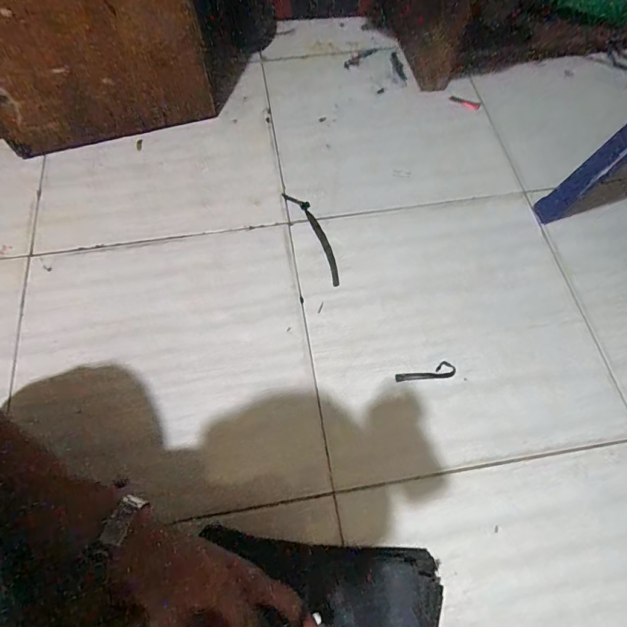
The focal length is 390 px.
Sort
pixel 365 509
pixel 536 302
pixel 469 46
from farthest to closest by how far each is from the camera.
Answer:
pixel 469 46 > pixel 536 302 > pixel 365 509

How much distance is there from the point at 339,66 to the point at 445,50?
202mm

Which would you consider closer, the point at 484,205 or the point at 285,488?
the point at 285,488

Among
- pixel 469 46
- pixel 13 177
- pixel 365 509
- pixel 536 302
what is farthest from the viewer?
pixel 469 46

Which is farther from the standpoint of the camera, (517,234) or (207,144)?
(207,144)

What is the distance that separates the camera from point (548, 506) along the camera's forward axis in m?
0.471

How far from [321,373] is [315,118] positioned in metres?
0.490

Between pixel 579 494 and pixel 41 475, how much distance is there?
1.978ft

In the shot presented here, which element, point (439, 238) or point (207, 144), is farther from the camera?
point (207, 144)

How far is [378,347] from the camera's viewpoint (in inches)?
21.40

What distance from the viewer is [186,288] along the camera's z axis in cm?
57.7

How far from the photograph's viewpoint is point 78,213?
0.636m

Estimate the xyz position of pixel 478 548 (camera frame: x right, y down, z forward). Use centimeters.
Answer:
(19.0, 27.0, 45.1)

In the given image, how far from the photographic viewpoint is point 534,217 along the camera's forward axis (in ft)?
2.068

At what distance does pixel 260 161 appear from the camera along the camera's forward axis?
674mm

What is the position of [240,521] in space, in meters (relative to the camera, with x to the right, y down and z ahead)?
(-0.086, 0.245, 0.462)

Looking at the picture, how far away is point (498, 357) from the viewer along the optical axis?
1.771ft

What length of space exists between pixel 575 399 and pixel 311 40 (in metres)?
0.798

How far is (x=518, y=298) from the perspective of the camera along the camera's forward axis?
581 millimetres

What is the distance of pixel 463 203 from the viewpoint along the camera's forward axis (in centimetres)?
64.6

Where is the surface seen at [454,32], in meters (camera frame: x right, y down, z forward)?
(0.264, -0.525, 0.731)

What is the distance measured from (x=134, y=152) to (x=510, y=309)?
0.671 meters

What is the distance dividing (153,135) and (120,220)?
16.4 cm
